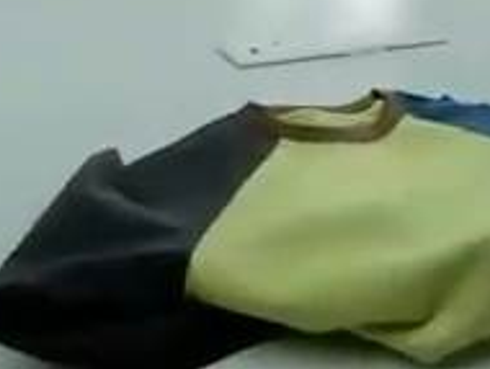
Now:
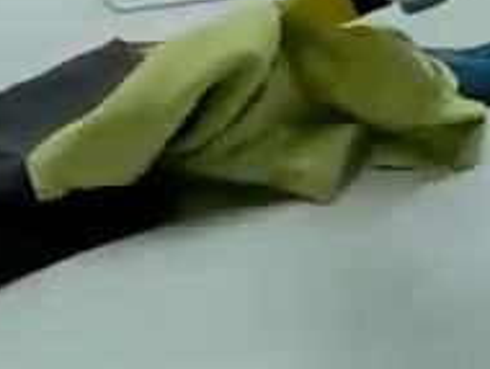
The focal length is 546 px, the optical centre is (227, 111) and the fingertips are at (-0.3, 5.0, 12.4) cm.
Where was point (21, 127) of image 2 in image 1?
[167, 201]
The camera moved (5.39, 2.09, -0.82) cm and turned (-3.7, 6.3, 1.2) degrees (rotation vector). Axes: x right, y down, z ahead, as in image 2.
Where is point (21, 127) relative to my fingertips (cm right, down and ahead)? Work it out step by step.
In image 1: (167, 201)
Lens distortion: too large to triangulate
Estimated depth ≈ 31.2 cm
Right of the camera ≈ -12.4 cm
Down from the camera ≈ 1.0 cm
Offset = (right, down, depth) − fingertips = (-12.4, 1.0, 31.2) − (-0.3, 5.0, 12.4) = (-12.1, -4.0, 18.8) cm
If I closed now, would that point be between the fingertips? no
